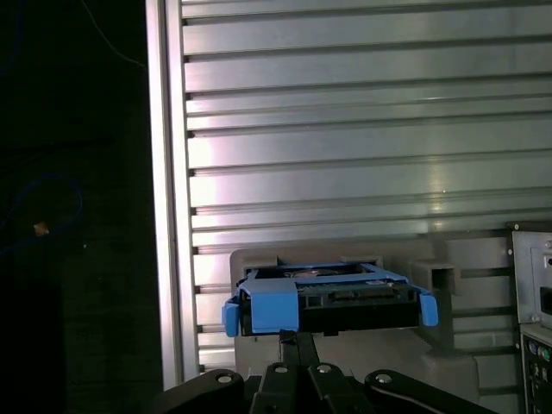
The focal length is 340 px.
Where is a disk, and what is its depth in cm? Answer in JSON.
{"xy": [332, 297], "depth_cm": 19.1}
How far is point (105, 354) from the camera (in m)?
1.138
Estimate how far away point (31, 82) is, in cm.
117.1
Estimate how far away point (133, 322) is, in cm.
114.1
